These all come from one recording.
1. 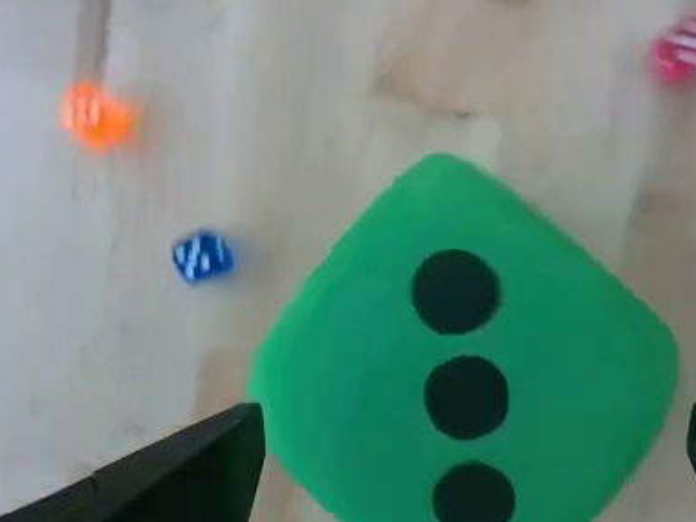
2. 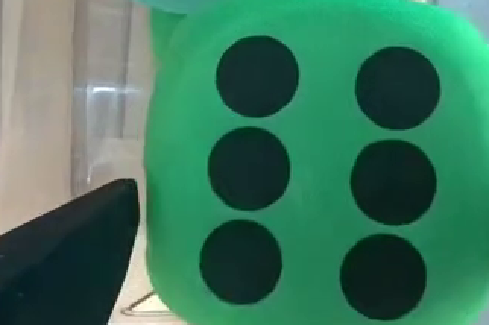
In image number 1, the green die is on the right.
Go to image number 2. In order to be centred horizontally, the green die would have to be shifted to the left.
